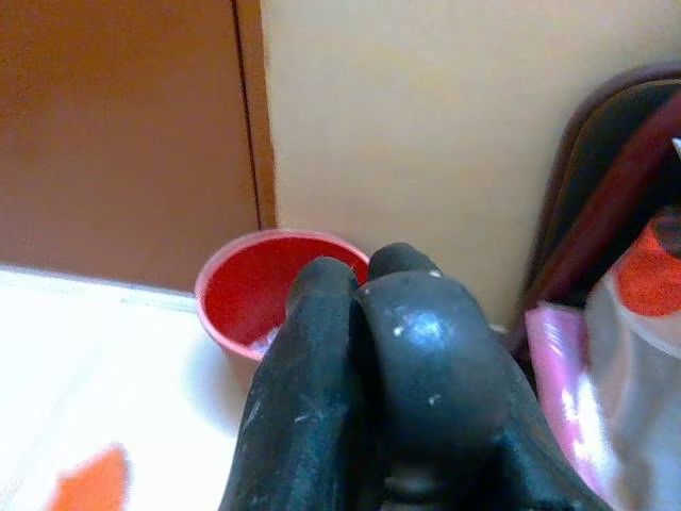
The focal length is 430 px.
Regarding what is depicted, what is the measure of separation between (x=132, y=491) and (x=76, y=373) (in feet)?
0.957

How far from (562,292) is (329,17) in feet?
1.517

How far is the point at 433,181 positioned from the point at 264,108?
0.862 feet

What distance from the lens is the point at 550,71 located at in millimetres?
502

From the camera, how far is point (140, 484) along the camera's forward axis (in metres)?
0.720

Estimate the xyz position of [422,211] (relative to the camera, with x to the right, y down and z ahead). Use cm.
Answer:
(12.8, -6.0, 67.0)

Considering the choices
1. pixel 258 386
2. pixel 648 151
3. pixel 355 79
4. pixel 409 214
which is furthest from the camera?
pixel 409 214

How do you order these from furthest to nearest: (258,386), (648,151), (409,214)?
1. (409,214)
2. (648,151)
3. (258,386)

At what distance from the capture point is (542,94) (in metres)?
0.520

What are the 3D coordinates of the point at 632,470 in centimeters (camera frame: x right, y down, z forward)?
(28.5, 21.6, 41.9)

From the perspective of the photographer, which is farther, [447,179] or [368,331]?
[447,179]

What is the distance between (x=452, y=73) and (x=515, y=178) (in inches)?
6.98

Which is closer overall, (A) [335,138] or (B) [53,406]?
(A) [335,138]

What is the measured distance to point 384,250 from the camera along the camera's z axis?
95mm

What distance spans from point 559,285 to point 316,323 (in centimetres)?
59.8

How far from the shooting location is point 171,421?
0.802 meters

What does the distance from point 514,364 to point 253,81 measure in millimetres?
572

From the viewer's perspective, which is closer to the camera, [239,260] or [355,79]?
[355,79]

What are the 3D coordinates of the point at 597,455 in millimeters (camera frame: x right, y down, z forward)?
(279, 224, 465)

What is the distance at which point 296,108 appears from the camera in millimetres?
591

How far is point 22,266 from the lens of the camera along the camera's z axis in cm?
96.7

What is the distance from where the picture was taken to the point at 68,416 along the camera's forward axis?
2.637 ft

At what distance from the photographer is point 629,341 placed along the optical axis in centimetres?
45.4
